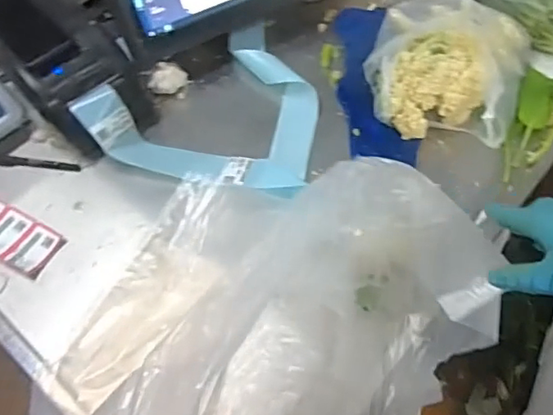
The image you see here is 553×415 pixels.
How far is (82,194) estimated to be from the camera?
0.879 meters

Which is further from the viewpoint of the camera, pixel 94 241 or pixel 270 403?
pixel 94 241

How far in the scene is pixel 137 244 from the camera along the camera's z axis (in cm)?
82.3

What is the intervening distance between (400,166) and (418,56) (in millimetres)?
284

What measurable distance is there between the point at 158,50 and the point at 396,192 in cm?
51.4

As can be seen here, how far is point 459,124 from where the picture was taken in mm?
854

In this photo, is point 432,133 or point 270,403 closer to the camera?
point 270,403

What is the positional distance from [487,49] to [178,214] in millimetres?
509

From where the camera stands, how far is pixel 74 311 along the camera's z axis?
0.782 m

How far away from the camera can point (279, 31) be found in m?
1.065

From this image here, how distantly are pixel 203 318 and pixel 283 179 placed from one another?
0.366 metres

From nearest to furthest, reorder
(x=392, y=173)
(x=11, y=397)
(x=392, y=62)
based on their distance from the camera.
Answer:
(x=392, y=173)
(x=392, y=62)
(x=11, y=397)

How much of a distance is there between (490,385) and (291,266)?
1.042m

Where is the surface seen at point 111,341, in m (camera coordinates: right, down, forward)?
(-0.200, 0.166, 0.744)

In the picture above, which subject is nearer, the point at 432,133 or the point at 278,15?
the point at 432,133

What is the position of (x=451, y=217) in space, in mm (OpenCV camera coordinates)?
(189, 10, 583)

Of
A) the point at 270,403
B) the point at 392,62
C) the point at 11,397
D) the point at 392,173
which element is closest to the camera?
the point at 392,173

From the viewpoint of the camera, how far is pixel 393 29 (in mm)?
852

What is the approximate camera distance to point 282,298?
2.500 ft

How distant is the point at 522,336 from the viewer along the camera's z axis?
1.378m

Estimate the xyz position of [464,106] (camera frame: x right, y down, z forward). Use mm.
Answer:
(294, -157, 836)

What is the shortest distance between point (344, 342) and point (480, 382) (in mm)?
876

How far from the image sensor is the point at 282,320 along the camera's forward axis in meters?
0.758
